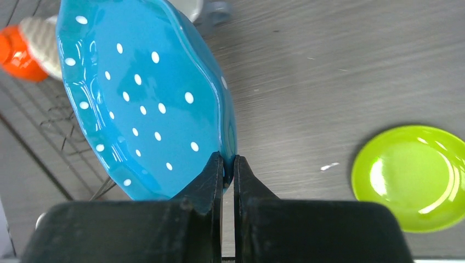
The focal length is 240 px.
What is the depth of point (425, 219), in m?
0.330
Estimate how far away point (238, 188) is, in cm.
9.1
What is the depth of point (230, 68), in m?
0.392
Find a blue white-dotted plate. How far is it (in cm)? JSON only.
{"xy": [149, 95], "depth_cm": 18.5}
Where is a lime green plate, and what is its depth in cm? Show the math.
Pixel: (409, 167)
Opposite edges: (408, 126), (408, 232)
Size in pixels = 232 - 126 = 106 px
Actual size ~ 15.2 cm
Distance = focal length * actual size / size in pixels = 240 * 15.2 / 106 = 34.4 cm
